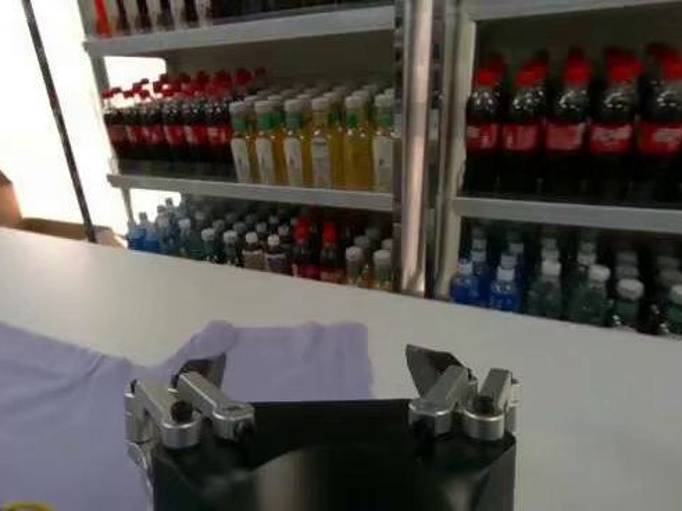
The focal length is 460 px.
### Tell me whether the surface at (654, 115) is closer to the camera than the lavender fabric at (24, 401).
No.

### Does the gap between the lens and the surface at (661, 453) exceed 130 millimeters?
Yes.

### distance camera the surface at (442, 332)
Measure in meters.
0.423 meters.

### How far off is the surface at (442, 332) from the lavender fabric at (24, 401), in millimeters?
362 millimeters.

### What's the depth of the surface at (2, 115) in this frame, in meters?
2.381 meters.

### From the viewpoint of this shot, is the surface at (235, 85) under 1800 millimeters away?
Yes.

